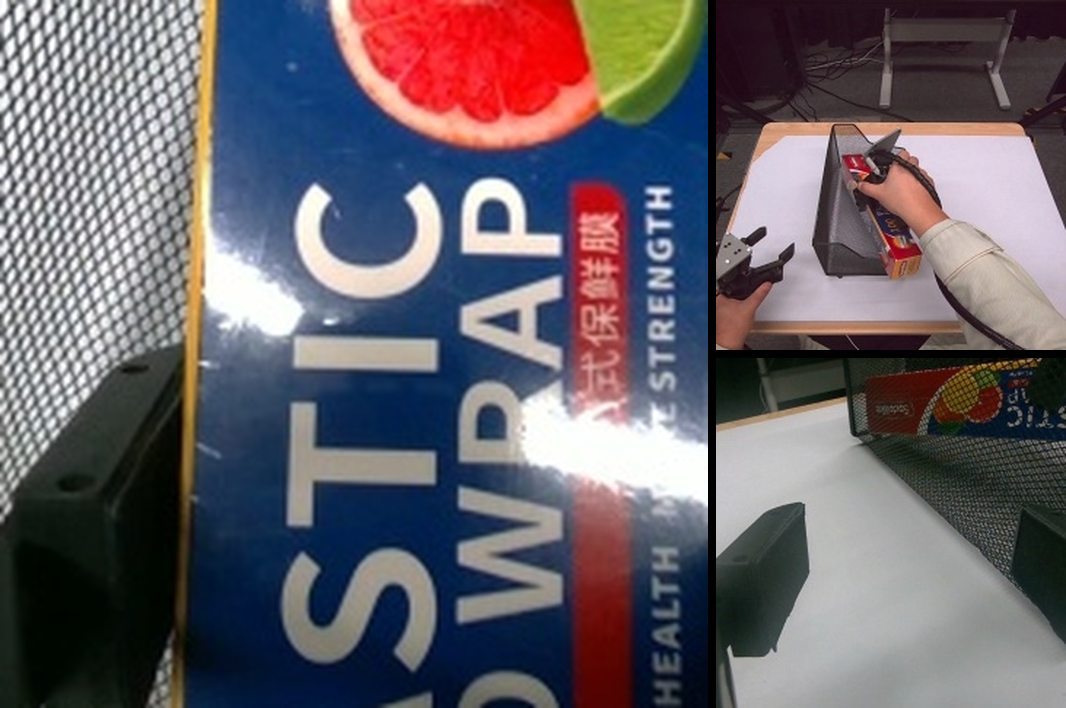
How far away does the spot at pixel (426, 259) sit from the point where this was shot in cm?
8

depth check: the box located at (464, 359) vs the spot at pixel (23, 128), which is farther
spot at pixel (23, 128)

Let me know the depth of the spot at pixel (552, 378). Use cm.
8

